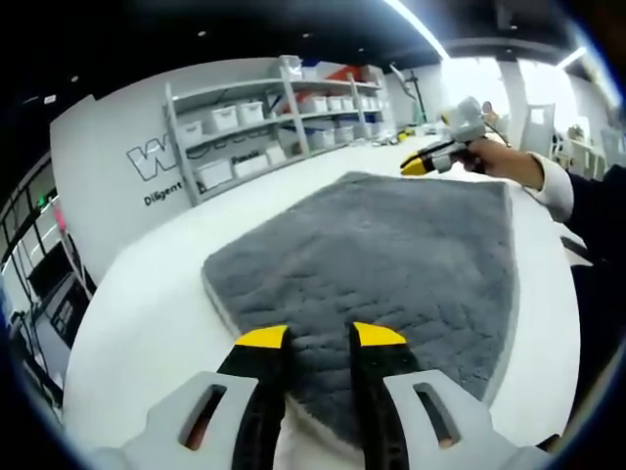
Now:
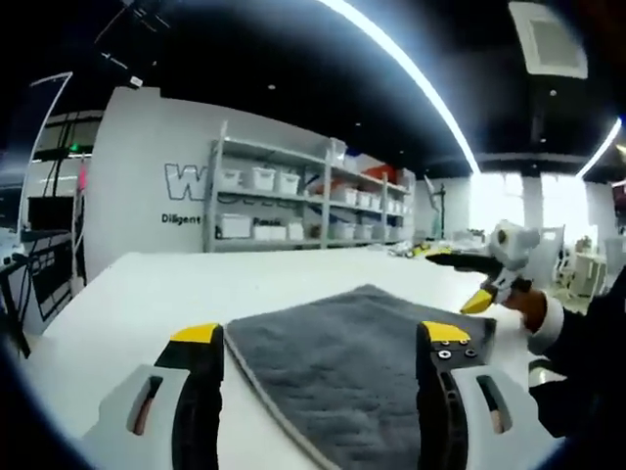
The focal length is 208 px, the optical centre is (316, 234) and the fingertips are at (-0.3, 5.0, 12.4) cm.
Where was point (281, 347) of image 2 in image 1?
[253, 266]
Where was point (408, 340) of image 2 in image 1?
[403, 216]
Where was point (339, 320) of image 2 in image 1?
[321, 215]
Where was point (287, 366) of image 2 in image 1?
[259, 286]
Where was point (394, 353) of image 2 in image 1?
[389, 235]
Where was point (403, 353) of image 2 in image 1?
[400, 233]
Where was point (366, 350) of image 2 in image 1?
[353, 238]
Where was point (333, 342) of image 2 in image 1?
[312, 240]
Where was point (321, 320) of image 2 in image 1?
[300, 221]
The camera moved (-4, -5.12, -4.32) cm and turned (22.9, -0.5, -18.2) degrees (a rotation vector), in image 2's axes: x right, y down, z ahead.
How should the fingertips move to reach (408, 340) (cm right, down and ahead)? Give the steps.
Same point in image 1: (403, 216)
Lens distortion: too large to triangulate
Estimated depth: about 24.6 cm
Right of the camera: about 13.0 cm
Down from the camera: about 14.9 cm
From the fingertips = (right, down, depth) - fingertips = (13.0, 14.9, 24.6) - (-0.3, 5.0, 12.4) = (13.3, 9.9, 12.2) cm
Between the fingers? no
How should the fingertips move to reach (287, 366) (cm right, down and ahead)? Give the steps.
Same point in image 1: (259, 286)
Lens distortion: large, but it mostly cancels out here
With the camera's turn undone = (259, 286) rotated by (-22.9, 0.5, 18.2) degrees = (220, 362)
Disparity in x = 220 - 287 = -67 px
Pixels from centre = 220 - 316 = -96 px
Depth = (focal length * move right - pixels from centre * move ahead) / disparity = (208 * (-4) - (-96) * (-4.32)) / (-67) = (-832 - 414.72) / (-67) = -1246.72 / (-67) = 18.6 cm
Right of the camera: about -3.1 cm
Down from the camera: about 13.9 cm
From the fingertips = (right, down, depth) - fingertips = (-3.1, 13.9, 18.6) - (-0.3, 5.0, 12.4) = (-2.8, 8.9, 6.2) cm
Between the fingers? no
